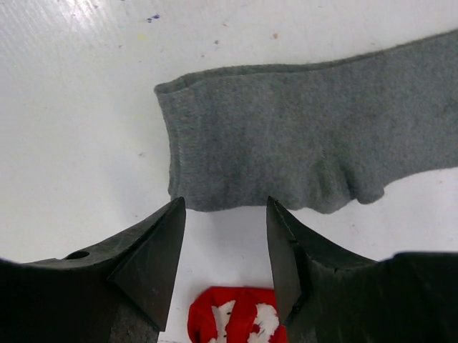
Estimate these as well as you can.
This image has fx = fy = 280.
Measuring distance in pixels from the image's bottom edge, which of the grey sock near (300,157) or the red sock near (235,321) is closer? the red sock
Moving sideways, through which edge could the grey sock near (300,157) leave the frame after the shorter trip: left or right? right
If the photo were flipped upside down, which of the grey sock near (300,157) or the red sock near (235,321) would end up nearer the top edge? the red sock
If the grey sock near (300,157) were pushed to the right in the image, would it end up nearer the photo's centre? no
